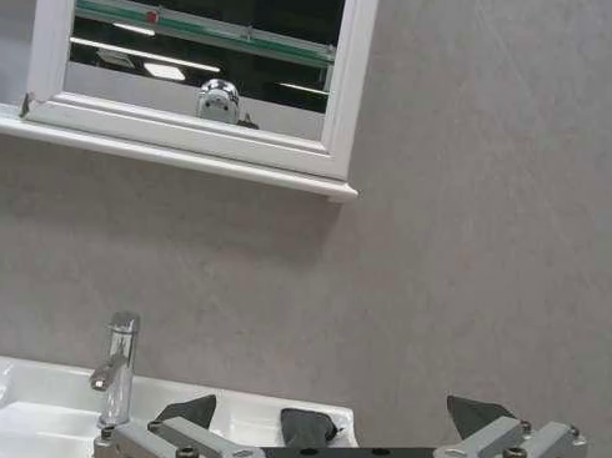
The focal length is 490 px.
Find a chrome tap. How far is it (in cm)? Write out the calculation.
Location: (113, 377)
Endpoints: (97, 367), (132, 371)
Span in pixels = √((132 − 97)² + (371 − 367)²) = 35 px
Actual span ≈ 4.8 cm
Depth = focal length × actual span / span in pixels = 490 × 4.8 / 35 = 67.2 cm
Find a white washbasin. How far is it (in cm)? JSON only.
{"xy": [5, 426], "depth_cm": 71.3}
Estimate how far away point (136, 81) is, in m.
0.66
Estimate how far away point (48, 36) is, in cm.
61.5
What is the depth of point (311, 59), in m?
0.67
